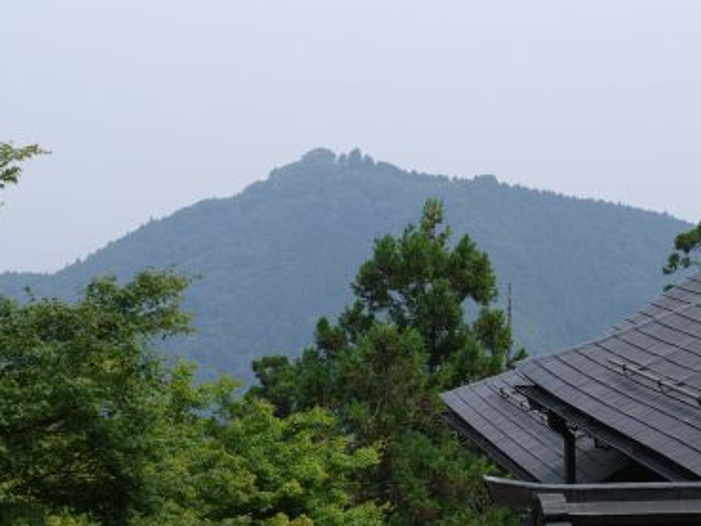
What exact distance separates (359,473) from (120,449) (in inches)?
505

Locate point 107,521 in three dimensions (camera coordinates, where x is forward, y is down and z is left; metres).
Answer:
(11.82, 2.38, 2.24)

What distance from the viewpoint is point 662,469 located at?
27.6ft

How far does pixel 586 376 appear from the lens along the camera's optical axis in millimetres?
10728

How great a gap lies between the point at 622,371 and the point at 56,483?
16.7 ft

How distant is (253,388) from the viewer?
1131 inches

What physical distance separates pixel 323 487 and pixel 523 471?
8156 mm

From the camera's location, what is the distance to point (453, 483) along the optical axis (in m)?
23.8

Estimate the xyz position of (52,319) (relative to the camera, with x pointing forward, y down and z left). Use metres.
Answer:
(11.79, 0.52, 2.73)

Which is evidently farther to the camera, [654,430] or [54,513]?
[54,513]

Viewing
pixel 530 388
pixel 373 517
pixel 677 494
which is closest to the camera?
pixel 677 494

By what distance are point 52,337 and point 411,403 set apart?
46.2ft

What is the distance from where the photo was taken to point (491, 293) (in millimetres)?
29187

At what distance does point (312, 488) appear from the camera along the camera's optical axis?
19.1 m

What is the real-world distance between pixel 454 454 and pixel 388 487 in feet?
5.72

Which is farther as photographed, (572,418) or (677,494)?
(572,418)

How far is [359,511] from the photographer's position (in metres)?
19.4

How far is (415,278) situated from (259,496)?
11.4 metres

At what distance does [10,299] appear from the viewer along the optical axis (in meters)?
12.1

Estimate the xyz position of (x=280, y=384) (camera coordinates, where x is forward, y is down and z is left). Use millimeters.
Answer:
(28123, 2637, 1523)

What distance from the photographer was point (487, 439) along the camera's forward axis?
13.0 m

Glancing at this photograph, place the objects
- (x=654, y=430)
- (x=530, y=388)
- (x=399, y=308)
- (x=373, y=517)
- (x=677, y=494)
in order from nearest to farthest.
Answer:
(x=677, y=494) < (x=654, y=430) < (x=530, y=388) < (x=373, y=517) < (x=399, y=308)

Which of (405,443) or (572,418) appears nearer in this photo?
(572,418)
